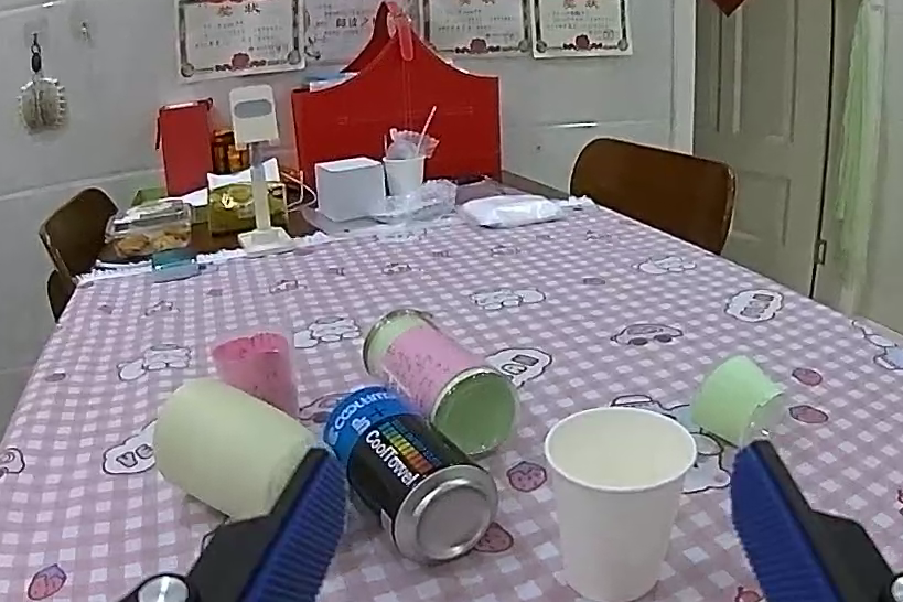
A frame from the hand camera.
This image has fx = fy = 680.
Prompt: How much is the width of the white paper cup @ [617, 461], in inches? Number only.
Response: 2.4

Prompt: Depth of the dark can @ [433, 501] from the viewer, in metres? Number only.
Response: 0.336

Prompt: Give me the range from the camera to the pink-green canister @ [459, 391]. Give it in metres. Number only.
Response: 0.439

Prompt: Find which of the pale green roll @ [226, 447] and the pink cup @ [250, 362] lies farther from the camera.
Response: pink cup

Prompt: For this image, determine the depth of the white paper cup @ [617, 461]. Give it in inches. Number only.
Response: 13.4

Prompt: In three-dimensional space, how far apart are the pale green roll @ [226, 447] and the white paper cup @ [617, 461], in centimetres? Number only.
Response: 22.2

